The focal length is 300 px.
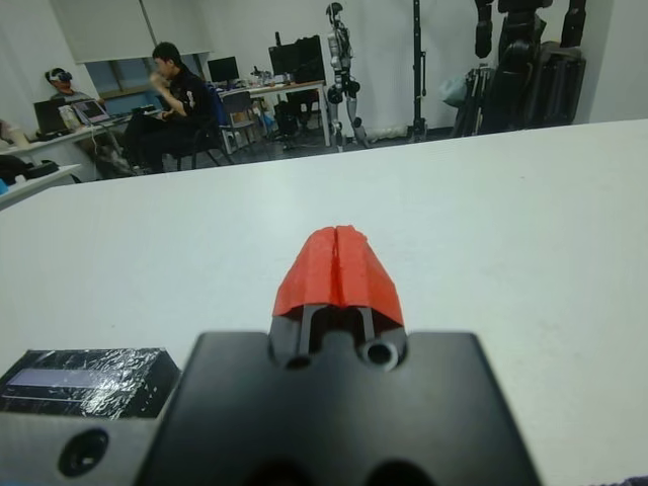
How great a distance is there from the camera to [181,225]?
1.281ft

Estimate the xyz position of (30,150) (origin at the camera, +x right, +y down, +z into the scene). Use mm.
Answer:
(-1446, -534, 1399)

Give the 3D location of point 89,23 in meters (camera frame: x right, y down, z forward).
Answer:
(-1.891, -1.846, 2.249)

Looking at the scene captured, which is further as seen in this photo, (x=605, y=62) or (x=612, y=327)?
(x=605, y=62)

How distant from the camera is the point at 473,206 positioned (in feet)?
1.048

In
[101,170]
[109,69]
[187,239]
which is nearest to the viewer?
[187,239]

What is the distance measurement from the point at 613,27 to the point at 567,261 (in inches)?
54.51

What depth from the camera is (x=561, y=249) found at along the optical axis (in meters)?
0.239

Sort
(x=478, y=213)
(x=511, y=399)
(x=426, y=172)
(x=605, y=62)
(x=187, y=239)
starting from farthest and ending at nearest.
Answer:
(x=605, y=62) > (x=426, y=172) > (x=187, y=239) > (x=478, y=213) > (x=511, y=399)

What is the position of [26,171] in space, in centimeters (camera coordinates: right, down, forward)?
(-85.0, -25.1, 81.3)

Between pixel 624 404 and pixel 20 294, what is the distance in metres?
0.499

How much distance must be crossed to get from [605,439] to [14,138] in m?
2.161

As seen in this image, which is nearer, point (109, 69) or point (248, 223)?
point (248, 223)

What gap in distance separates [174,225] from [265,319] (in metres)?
0.247

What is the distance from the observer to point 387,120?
98.55 inches

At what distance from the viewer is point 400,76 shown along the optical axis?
2324mm

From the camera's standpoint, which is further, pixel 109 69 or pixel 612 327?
pixel 109 69

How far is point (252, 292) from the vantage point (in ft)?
0.838

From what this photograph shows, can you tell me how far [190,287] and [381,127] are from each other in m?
2.586

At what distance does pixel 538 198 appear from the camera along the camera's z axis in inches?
12.24

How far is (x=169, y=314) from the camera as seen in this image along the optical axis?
0.248m

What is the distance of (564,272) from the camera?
0.712 ft

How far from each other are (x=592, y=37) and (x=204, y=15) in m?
3.228
